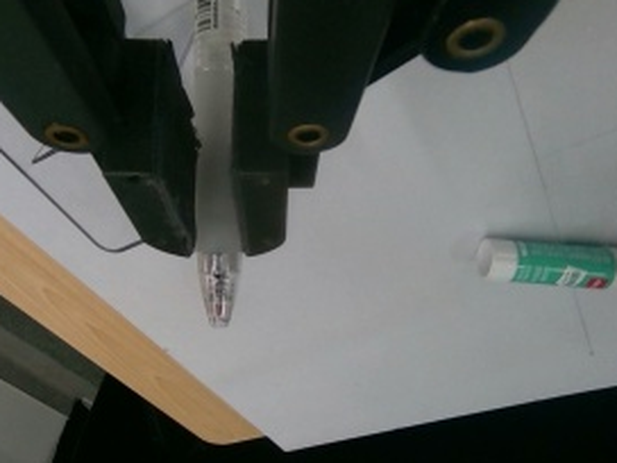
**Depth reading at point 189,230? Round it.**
around 0.10 m

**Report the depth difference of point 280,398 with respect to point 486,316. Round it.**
around 0.08 m

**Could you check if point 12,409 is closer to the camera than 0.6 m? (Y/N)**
N

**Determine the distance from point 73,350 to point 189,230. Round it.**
around 1.59 m

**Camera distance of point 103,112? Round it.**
around 0.07 m

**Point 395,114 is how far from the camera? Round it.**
around 0.25 m

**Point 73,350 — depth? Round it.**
around 1.47 m

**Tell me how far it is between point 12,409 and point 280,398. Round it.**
around 1.40 m

